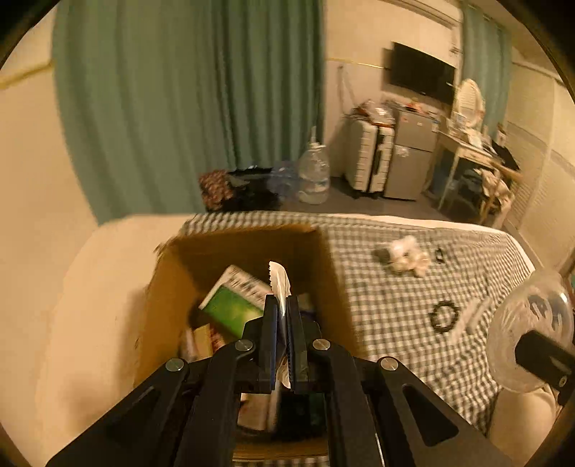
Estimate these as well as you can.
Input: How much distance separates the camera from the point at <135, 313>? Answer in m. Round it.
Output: 0.35 meters.
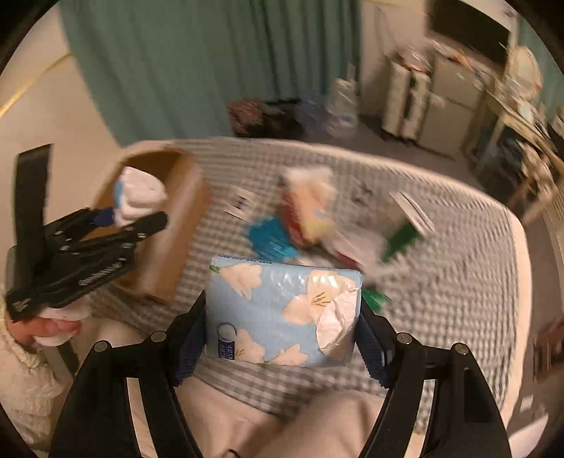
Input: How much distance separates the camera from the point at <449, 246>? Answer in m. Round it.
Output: 0.36 meters.
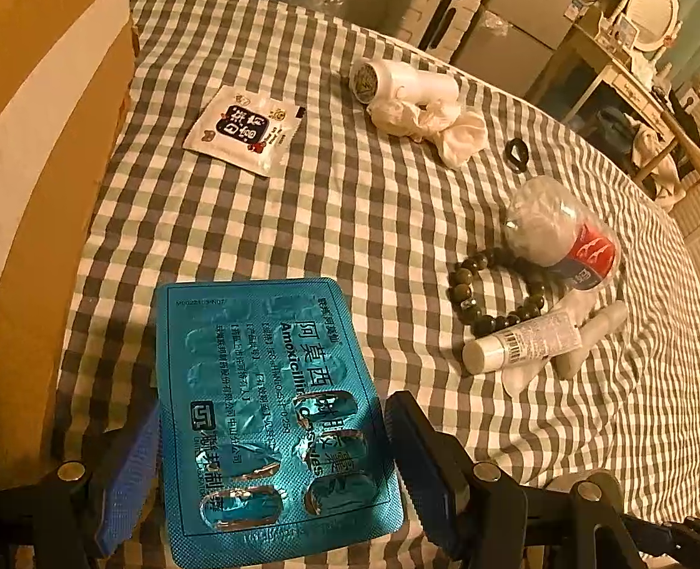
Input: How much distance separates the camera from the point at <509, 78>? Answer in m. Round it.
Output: 1.47 meters.
